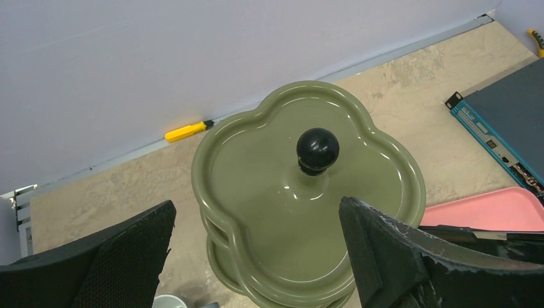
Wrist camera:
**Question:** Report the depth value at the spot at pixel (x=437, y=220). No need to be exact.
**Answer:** Its depth is about 475 mm.

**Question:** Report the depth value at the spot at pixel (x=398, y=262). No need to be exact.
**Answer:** Its depth is about 85 mm.

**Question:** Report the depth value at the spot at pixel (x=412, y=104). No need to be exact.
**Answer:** Its depth is about 581 mm.

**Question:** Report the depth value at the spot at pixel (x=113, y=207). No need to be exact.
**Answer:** Its depth is about 486 mm.

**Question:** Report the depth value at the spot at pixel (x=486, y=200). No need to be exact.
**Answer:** Its depth is about 489 mm.

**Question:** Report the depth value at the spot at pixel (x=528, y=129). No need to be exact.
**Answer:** Its depth is about 505 mm.

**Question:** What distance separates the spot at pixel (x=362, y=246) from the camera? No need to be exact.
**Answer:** That's 116 mm.

